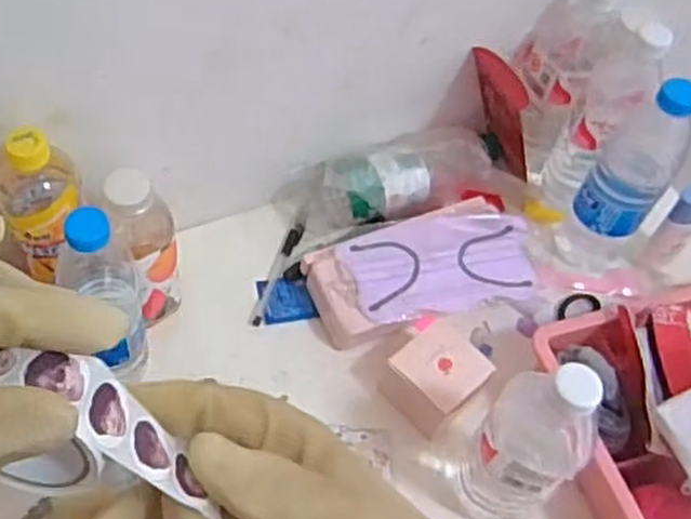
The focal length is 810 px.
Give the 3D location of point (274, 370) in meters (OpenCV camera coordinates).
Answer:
(-0.067, 0.100, 0.741)

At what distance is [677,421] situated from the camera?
631 millimetres

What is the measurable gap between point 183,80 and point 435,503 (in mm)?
406

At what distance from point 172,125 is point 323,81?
5.56 inches

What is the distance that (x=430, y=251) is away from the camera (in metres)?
0.767

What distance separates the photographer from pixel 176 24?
587 mm

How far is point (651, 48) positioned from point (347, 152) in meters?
0.279

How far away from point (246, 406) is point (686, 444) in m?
0.428

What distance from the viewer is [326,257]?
0.755m

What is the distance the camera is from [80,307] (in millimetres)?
232

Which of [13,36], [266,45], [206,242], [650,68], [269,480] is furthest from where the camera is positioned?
[206,242]

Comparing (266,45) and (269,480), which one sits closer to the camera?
(269,480)

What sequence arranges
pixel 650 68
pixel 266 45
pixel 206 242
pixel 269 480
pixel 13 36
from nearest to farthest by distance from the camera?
pixel 269 480
pixel 13 36
pixel 266 45
pixel 650 68
pixel 206 242

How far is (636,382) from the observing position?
686 mm

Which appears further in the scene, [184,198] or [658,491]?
[184,198]

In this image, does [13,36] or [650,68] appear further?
[650,68]

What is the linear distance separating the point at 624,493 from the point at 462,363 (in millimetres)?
150

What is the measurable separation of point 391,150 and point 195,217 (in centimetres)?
20.2

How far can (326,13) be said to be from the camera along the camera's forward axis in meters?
0.646

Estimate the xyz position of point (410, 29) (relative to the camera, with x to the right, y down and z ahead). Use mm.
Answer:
(55, -203, 715)

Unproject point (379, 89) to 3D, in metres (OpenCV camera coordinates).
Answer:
(0.029, -0.162, 0.767)

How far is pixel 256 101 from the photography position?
0.700m

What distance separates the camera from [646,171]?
0.762 meters
